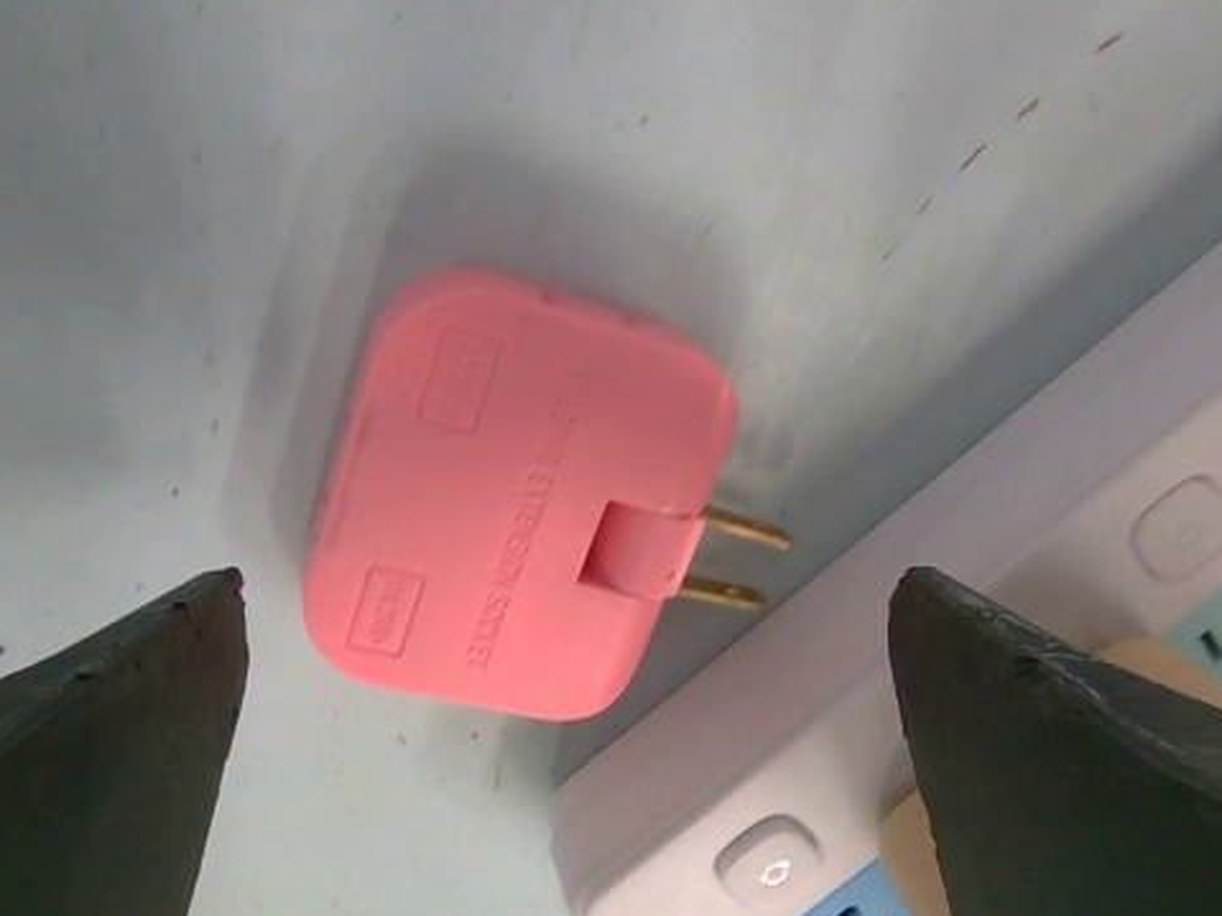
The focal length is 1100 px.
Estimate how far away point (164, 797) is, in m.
0.120
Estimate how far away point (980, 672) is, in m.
0.114
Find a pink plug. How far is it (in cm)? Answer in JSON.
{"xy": [521, 498], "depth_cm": 16.2}
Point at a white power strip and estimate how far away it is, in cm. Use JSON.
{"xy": [1044, 588], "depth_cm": 16.8}
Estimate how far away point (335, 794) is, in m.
0.195
